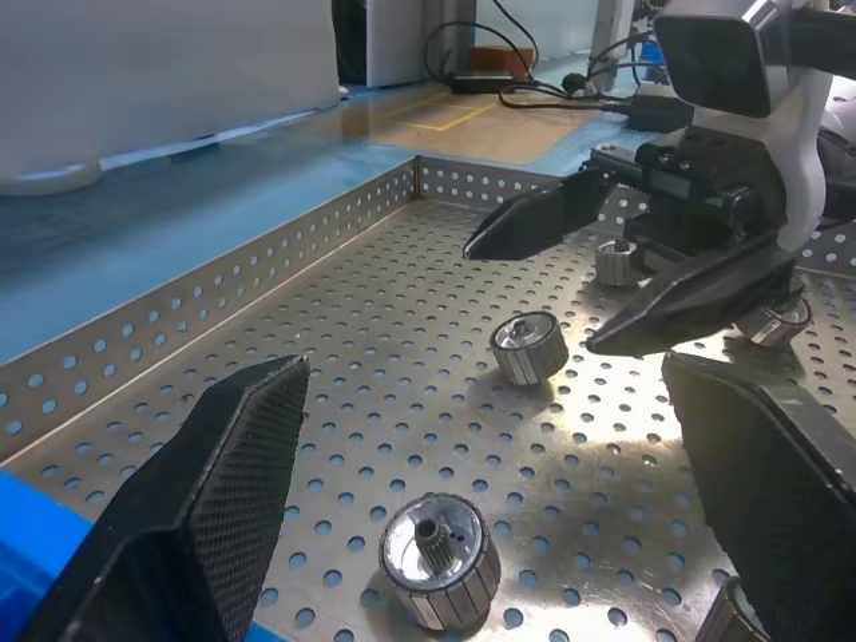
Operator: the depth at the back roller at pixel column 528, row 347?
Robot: 25.4 centimeters
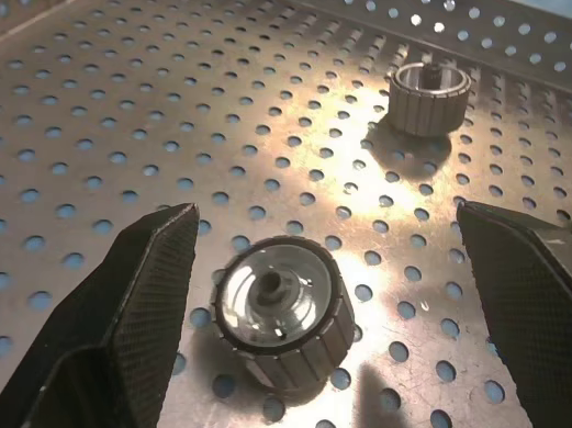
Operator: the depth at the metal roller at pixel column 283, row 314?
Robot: 11.0 centimeters
